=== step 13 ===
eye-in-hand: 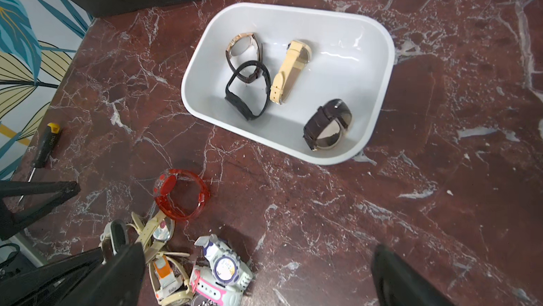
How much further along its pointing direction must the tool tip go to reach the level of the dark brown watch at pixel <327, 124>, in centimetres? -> 16.3 centimeters
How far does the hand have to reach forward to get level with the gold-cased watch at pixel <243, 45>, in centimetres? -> 31.7 centimeters
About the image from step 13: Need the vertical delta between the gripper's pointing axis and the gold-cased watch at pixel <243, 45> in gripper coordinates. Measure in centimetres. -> 1.8 centimeters up
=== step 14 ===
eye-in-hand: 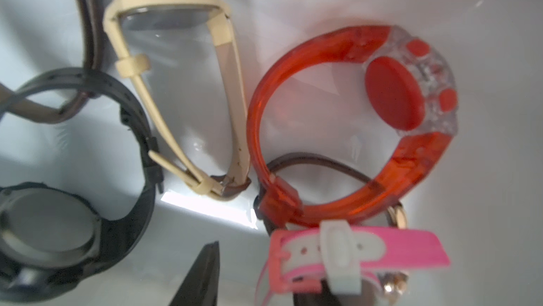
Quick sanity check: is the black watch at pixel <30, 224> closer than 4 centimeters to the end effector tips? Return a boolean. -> False
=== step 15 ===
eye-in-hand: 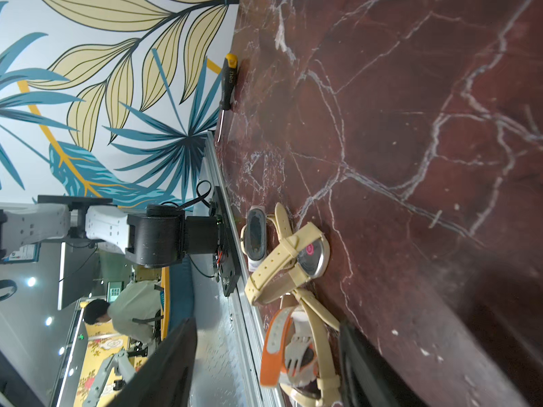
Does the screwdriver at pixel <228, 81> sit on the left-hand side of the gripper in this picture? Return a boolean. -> True
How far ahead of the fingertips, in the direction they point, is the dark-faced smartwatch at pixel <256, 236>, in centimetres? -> 11.8 centimeters
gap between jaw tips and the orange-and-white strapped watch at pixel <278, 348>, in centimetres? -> 5.4 centimeters
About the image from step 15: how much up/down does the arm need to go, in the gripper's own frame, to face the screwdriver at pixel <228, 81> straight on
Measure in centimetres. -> 8.3 centimeters up
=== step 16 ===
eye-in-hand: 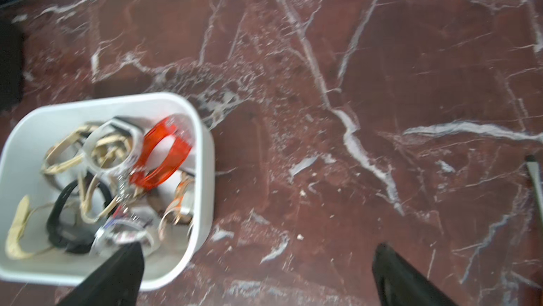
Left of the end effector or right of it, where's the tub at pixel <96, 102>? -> Left
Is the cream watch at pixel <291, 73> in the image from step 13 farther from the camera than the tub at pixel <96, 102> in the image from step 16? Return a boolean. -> True
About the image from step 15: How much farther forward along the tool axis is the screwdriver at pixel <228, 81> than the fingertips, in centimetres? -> 37.5 centimeters
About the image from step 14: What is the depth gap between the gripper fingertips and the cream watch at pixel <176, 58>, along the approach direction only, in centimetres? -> 4.3 centimeters
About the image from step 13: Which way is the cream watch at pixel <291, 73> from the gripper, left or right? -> Right
